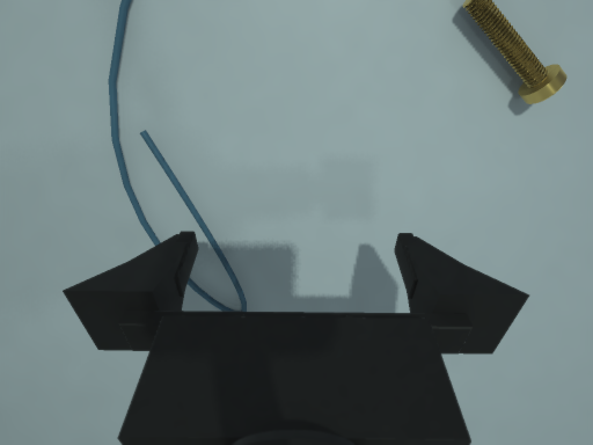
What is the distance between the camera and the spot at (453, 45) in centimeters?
17.2 centimeters.
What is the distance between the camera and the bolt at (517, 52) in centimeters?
16.3 centimeters.
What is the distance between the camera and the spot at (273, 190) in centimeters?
19.9 centimeters.
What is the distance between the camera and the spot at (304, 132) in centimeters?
18.7 centimeters.
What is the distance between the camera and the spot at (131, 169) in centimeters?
19.3 centimeters.
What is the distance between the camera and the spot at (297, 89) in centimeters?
17.9 centimeters.
